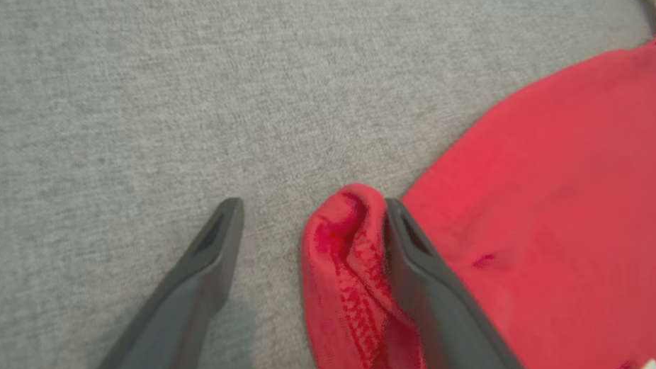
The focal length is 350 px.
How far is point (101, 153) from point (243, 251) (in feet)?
0.153

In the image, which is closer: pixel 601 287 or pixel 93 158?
pixel 93 158

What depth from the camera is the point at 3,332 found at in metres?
0.069

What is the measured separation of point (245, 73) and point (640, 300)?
0.159m

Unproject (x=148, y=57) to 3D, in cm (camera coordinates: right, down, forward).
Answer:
(-5.5, -3.9, 10.2)

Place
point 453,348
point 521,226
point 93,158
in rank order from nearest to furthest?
point 453,348 → point 93,158 → point 521,226

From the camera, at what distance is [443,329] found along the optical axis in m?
0.069

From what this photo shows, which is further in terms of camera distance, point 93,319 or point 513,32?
point 513,32

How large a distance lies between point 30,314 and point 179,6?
10.0 cm

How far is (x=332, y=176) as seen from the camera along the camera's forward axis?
0.108 meters

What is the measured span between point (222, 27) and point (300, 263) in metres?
0.082

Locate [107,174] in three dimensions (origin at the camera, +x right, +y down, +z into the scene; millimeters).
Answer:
(-59, -3, 87)

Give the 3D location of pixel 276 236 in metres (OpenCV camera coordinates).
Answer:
(-0.014, 0.015, 0.097)

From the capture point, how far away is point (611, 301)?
0.400 feet

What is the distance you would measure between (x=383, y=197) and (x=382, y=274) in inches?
0.87

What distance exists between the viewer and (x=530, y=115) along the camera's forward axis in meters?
0.140

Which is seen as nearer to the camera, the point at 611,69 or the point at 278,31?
the point at 278,31

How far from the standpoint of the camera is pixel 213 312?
7.8cm

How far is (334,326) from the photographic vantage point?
90 millimetres

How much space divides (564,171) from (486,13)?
0.258 ft

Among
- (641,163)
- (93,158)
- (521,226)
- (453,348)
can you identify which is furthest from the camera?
(641,163)

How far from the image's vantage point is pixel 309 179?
0.105m

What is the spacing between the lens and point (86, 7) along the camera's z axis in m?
0.102
